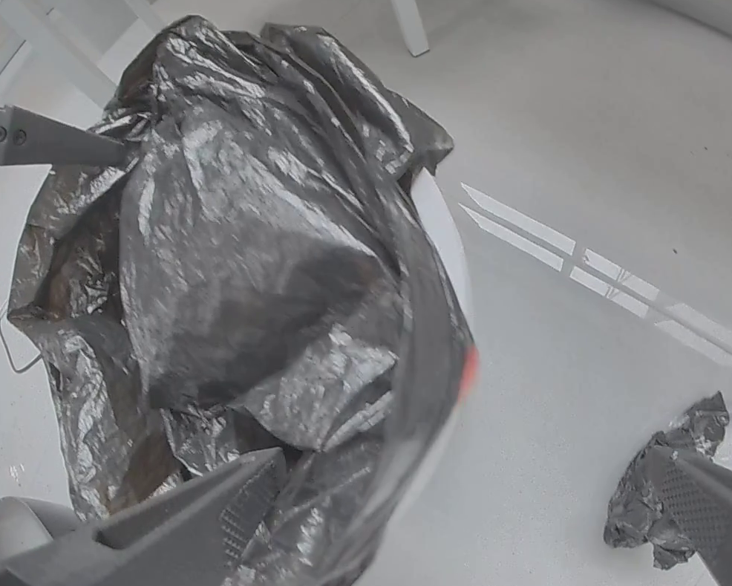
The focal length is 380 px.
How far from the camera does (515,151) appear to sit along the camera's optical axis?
1.310 ft

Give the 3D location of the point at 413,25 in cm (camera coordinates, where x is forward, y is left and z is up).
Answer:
(44.5, -4.9, 35.6)

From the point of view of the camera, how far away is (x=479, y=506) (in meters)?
0.323

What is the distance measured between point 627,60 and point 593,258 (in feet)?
0.975

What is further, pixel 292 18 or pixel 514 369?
pixel 292 18

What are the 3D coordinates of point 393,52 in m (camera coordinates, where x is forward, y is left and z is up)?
(0.510, -0.028, 0.354)

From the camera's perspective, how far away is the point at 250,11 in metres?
0.688

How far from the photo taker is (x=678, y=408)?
10.78 inches

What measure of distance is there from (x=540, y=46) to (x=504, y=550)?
602 mm

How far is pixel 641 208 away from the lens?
1.082ft

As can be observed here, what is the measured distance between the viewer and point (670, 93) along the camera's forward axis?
0.342m

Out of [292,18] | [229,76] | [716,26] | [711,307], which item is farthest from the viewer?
[292,18]

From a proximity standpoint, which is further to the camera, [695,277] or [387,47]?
[387,47]

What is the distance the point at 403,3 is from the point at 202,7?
66.3 centimetres

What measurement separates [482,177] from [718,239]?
10.68 inches

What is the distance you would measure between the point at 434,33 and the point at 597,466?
1.961 feet

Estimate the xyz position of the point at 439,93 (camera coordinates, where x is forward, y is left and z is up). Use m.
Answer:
(0.459, -0.088, 0.260)

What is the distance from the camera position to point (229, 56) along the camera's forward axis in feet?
0.525

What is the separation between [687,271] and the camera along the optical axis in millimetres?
297

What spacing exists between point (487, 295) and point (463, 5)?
1.539 feet

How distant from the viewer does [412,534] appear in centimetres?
33.8

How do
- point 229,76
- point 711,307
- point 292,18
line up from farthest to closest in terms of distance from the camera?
point 292,18 > point 711,307 > point 229,76

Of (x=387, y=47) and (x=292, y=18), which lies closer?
(x=387, y=47)
